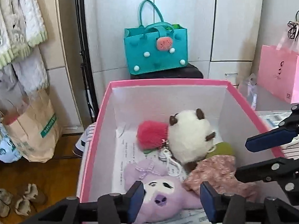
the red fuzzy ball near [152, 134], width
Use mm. 50
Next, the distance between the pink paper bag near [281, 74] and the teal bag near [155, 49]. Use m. 0.667
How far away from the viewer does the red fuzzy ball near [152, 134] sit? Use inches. 12.4
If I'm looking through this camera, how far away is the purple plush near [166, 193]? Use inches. 9.1
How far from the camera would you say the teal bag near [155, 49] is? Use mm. 825
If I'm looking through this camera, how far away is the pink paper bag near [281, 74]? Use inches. 35.2
